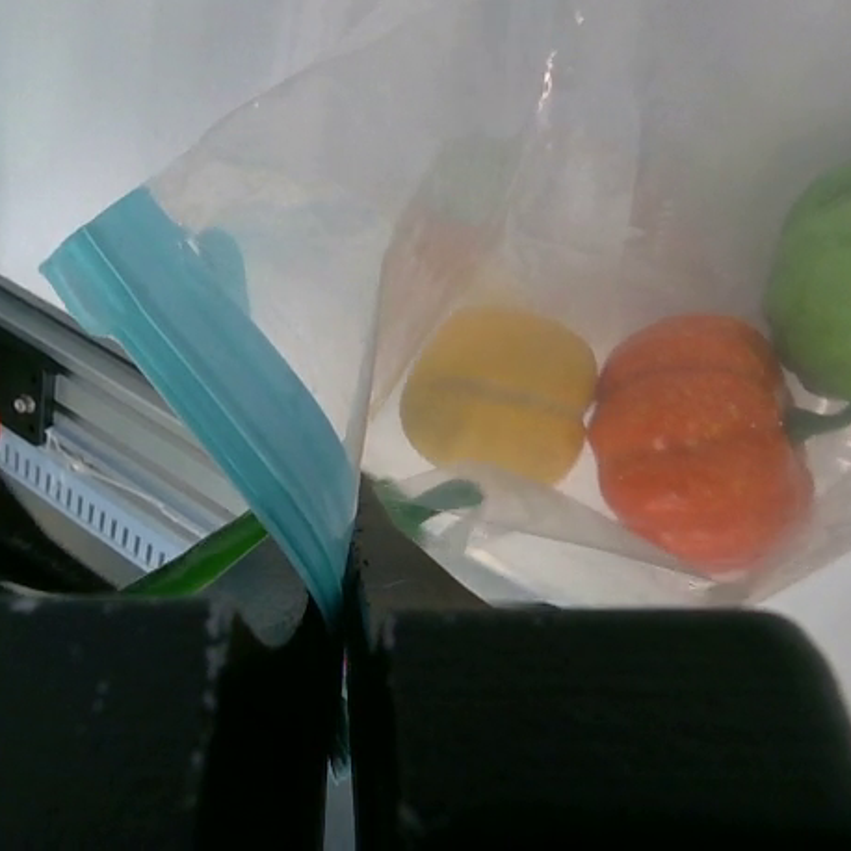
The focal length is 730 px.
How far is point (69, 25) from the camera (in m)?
0.381
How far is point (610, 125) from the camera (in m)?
0.272
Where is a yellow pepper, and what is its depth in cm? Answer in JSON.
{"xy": [500, 385], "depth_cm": 29.6}
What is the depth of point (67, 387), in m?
0.475
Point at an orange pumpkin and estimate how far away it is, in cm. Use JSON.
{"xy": [701, 471], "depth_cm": 24.7}
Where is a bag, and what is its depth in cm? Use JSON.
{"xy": [392, 274], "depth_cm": 34.5}
